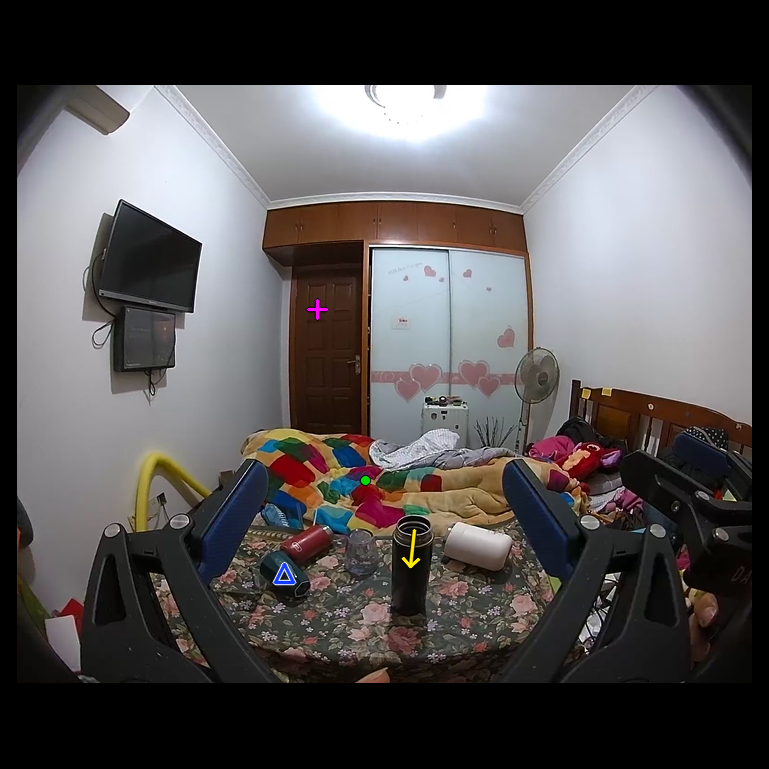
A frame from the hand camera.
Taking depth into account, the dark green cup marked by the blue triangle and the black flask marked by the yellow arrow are 0.24 m apart.
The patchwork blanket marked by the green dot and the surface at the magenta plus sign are 2.41 m apart.
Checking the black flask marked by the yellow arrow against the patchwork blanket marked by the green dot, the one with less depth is the black flask.
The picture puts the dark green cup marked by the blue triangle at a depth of 0.41 m.
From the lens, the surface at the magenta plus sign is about 3.04 m away.
